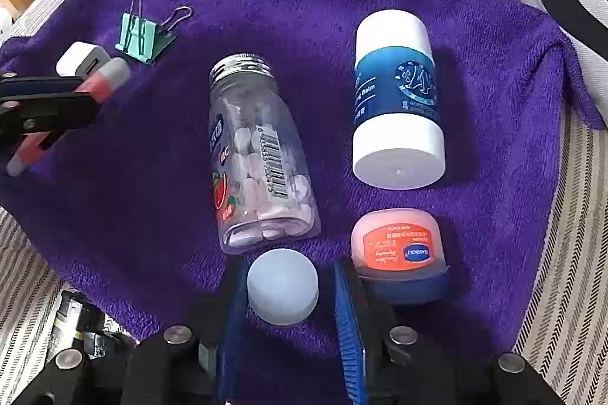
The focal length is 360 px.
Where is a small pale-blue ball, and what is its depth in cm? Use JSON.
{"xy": [282, 287], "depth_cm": 10.3}
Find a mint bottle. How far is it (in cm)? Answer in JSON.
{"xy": [257, 152], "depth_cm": 12.3}
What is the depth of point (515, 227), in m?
0.106
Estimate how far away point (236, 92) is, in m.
0.138
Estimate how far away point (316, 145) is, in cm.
15.9
